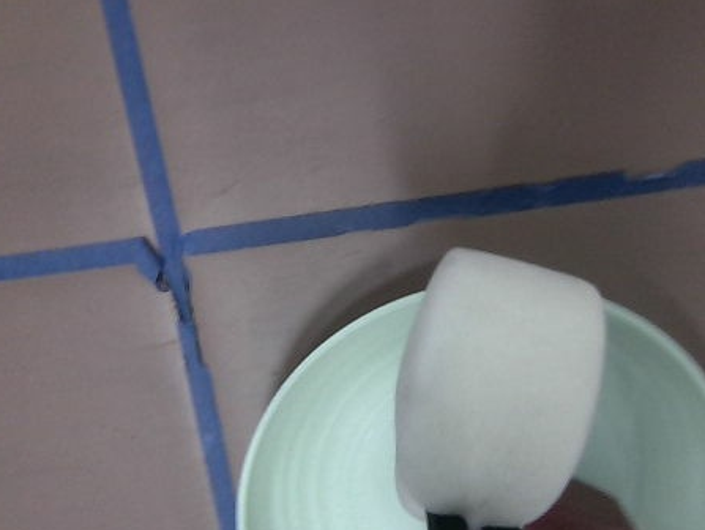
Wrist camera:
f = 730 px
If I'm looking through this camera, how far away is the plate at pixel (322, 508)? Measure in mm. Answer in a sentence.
The plate at pixel (322, 508) appears at a camera distance of 311 mm.
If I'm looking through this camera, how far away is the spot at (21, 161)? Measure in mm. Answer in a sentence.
The spot at (21, 161) appears at a camera distance of 297 mm.
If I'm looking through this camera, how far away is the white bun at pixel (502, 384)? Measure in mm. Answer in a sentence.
The white bun at pixel (502, 384) appears at a camera distance of 153 mm.
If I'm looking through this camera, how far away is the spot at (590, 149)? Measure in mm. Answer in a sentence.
The spot at (590, 149) appears at a camera distance of 277 mm.
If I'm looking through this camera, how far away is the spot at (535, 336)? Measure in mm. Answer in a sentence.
The spot at (535, 336) appears at a camera distance of 156 mm.
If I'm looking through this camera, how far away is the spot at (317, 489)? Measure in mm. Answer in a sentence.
The spot at (317, 489) appears at a camera distance of 307 mm.
